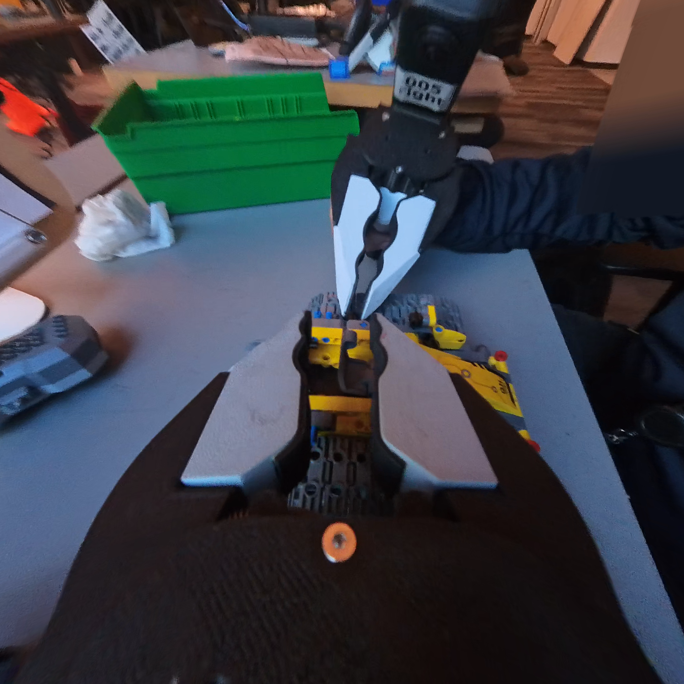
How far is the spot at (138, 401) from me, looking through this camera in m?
Approx. 0.22 m
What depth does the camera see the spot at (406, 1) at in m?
Approx. 0.14 m
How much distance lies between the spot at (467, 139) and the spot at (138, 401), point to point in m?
Approx. 0.75 m
